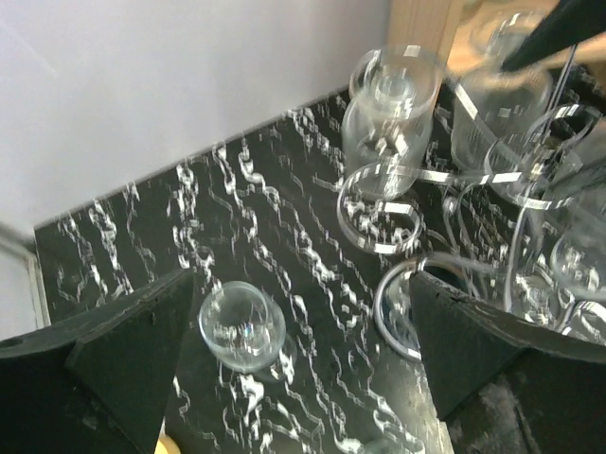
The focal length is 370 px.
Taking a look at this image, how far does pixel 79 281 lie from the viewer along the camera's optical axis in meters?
0.579

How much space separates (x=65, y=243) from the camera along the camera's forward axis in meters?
0.613

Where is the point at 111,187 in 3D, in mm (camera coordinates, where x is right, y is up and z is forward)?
(-339, 75, 644)

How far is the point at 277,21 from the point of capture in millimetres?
538

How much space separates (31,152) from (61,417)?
589mm

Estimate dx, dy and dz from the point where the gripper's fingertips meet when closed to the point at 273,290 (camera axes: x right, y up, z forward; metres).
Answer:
(-0.044, -0.069, 0.394)

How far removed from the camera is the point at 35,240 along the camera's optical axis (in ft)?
2.043

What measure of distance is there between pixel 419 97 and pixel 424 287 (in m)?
0.156

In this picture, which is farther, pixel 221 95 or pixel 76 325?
pixel 221 95

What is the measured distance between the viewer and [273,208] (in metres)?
0.607

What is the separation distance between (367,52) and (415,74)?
1.595 feet

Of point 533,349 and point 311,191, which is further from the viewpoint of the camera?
point 311,191

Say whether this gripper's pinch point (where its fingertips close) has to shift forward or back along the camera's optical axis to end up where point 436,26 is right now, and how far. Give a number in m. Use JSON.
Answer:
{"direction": "forward", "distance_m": 0.237}

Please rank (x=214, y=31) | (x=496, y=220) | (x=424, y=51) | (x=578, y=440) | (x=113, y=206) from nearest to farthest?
(x=578, y=440), (x=424, y=51), (x=214, y=31), (x=496, y=220), (x=113, y=206)

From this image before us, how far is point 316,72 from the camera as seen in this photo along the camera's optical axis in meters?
0.655

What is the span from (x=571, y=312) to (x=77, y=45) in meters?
0.713

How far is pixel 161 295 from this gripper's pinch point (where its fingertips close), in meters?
0.055

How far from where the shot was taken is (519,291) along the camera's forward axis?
19.95 inches

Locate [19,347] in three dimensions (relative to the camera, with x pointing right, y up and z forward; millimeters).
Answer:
(-53, -22, 68)

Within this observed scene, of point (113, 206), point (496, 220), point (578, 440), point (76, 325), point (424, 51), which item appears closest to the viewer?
point (578, 440)

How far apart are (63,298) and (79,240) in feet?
0.327

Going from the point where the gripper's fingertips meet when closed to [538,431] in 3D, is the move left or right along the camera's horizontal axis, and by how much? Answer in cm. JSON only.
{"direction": "right", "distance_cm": 4.6}

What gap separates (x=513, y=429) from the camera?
7.6 centimetres

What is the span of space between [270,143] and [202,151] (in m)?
0.126

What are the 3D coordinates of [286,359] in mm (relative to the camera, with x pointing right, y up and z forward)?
(-24, -174, 496)

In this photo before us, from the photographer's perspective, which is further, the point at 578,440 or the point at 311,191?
the point at 311,191

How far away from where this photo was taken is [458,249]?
0.545m
